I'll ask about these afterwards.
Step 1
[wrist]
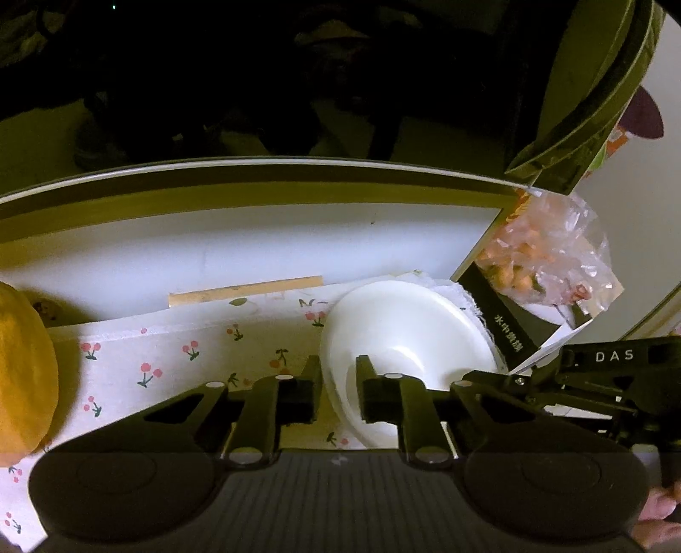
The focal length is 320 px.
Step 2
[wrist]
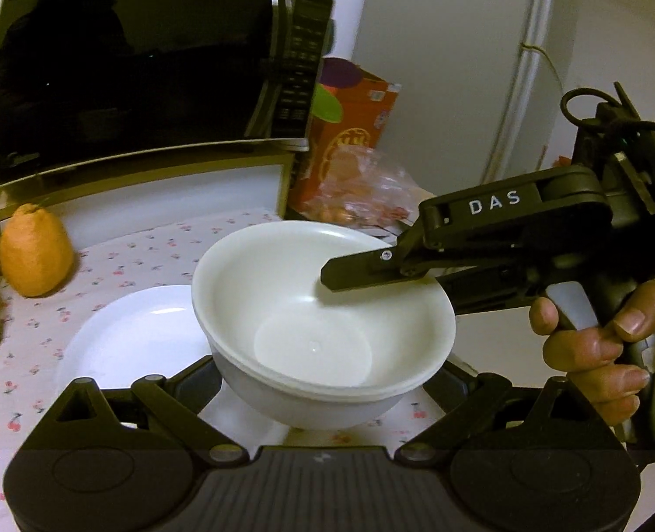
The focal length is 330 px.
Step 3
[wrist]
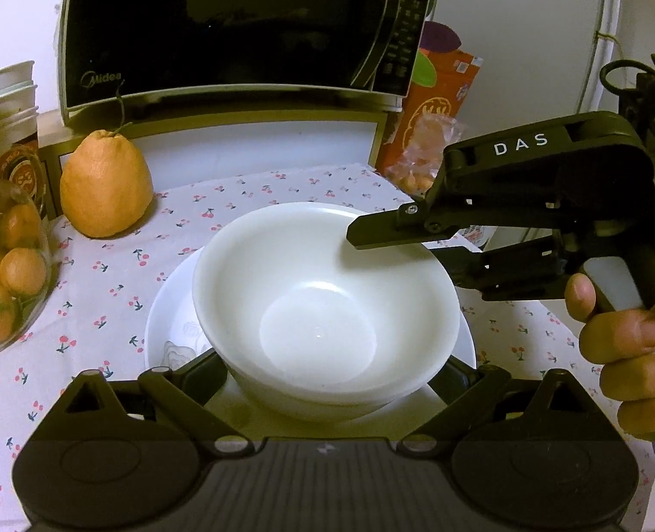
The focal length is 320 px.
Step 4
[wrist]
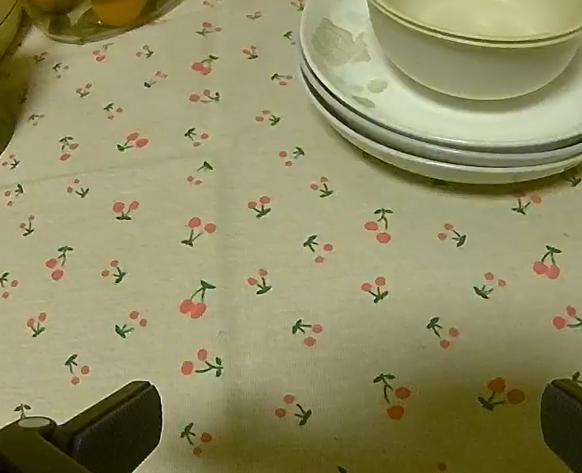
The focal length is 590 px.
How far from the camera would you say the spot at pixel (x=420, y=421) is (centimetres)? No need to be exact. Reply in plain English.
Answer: The spot at pixel (x=420, y=421) is at a depth of 20 cm.
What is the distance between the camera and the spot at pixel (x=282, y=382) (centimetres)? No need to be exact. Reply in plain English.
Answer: The spot at pixel (x=282, y=382) lies at roughly 21 cm from the camera.
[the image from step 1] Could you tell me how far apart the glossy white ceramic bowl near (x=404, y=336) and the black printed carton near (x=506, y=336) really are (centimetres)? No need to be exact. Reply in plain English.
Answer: distance from the glossy white ceramic bowl near (x=404, y=336) to the black printed carton near (x=506, y=336) is roughly 29 cm
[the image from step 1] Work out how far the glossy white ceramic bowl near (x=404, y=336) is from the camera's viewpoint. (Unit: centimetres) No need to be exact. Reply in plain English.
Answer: The camera sees the glossy white ceramic bowl near (x=404, y=336) at a depth of 20 cm.
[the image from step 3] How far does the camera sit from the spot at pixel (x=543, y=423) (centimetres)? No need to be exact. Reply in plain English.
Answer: From where the picture was taken, the spot at pixel (x=543, y=423) is about 6 cm away.
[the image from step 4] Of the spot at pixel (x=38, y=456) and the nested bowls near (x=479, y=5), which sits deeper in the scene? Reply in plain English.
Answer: Of the spot at pixel (x=38, y=456) and the nested bowls near (x=479, y=5), the more distant from the viewpoint is the nested bowls near (x=479, y=5).
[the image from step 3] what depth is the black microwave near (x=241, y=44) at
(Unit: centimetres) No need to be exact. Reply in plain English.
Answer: The black microwave near (x=241, y=44) has a depth from the camera of 24 cm.
